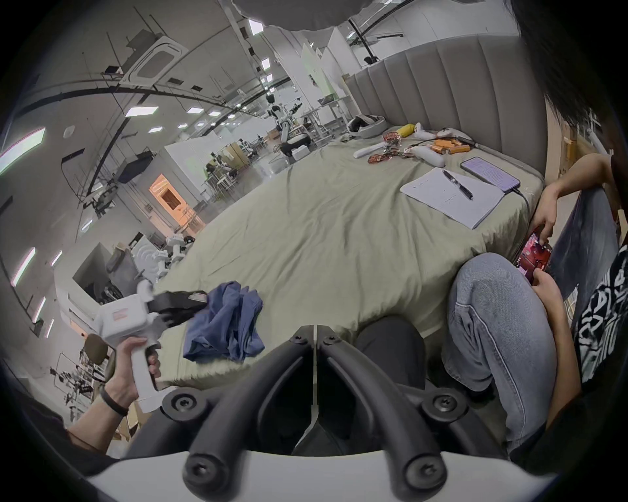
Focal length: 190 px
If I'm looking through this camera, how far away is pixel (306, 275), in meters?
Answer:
It's 0.376 m away.
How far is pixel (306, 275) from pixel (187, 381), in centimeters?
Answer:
My estimate is 41.9 cm.
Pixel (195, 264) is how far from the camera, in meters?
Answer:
0.776 m from the camera.
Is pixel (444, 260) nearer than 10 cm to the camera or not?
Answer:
nope
